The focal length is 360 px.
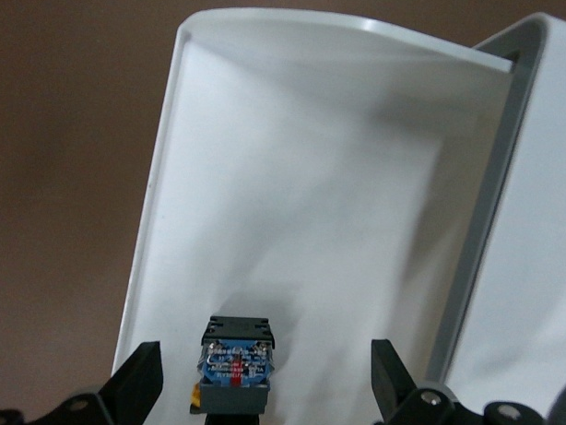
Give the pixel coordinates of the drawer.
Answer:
(163, 170)

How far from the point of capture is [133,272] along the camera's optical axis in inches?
7.20

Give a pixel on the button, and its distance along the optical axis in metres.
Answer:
[235,366], 0.170 metres

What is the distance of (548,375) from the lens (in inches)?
5.36

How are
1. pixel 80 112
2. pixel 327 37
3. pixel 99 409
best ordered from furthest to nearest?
pixel 80 112
pixel 327 37
pixel 99 409

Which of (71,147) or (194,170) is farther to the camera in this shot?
(71,147)

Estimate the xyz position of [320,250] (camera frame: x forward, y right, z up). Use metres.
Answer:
(0.198, 0.021, -0.021)

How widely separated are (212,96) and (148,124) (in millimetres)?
227

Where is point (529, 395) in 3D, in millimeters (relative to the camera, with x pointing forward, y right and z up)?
(136, 97, -72)

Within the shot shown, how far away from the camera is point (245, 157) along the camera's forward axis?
18.8cm

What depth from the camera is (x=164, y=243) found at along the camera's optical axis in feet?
0.62

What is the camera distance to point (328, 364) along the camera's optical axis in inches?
8.13

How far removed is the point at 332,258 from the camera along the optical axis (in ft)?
0.65

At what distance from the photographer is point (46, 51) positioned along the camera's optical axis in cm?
36.2

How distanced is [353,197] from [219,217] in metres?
0.07

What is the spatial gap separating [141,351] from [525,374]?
149 millimetres

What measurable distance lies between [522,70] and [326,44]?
76 millimetres

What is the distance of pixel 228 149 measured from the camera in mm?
187

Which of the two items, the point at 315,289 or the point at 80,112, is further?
the point at 80,112
